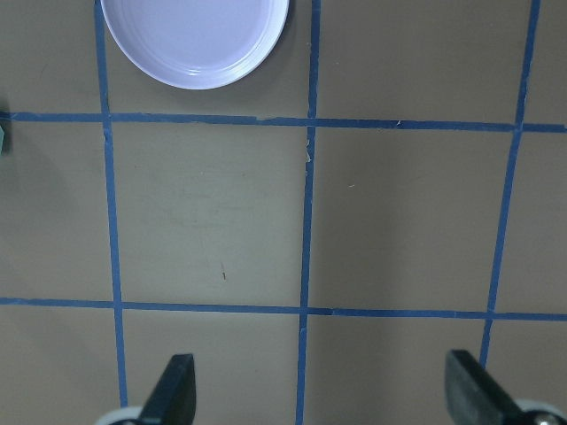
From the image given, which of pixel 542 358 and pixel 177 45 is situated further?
pixel 542 358

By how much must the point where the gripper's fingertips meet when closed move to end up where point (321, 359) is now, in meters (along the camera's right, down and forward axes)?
(0.035, 0.136, 0.389)

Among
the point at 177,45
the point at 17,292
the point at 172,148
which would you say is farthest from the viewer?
the point at 17,292

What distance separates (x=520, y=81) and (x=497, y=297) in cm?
26.5

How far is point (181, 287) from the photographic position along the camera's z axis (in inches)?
20.87

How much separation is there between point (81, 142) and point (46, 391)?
0.352m

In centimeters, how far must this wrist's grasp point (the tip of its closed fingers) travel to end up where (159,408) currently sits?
6.7

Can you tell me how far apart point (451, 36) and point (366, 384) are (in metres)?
0.448

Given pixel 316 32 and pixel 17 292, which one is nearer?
pixel 316 32

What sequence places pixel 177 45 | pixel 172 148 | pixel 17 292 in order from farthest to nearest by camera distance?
pixel 17 292 → pixel 172 148 → pixel 177 45

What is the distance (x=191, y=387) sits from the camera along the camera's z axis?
14.2cm

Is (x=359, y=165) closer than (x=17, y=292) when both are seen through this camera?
Yes

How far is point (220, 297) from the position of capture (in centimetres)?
53.2

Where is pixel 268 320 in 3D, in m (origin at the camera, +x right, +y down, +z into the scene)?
(-0.022, 0.140, 0.539)

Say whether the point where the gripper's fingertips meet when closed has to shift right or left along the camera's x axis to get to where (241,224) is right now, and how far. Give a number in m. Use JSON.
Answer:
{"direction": "left", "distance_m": 0.068}

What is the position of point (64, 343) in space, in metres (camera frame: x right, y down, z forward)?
(-0.297, 0.173, 0.550)

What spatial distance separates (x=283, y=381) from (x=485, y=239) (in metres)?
0.322

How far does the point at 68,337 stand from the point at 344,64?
1.630 ft

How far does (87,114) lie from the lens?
48.4 cm

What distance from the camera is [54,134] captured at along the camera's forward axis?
49.0 centimetres

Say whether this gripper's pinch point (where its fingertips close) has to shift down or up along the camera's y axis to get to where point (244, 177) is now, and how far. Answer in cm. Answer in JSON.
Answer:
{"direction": "up", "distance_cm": 10.2}

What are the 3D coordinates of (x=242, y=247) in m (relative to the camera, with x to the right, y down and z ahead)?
(-0.055, 0.042, 0.517)

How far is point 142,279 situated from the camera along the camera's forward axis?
528mm

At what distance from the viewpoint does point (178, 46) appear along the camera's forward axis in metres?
0.459

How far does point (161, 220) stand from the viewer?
511mm

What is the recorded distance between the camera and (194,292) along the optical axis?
1.743 ft

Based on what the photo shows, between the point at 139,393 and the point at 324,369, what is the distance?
0.257m
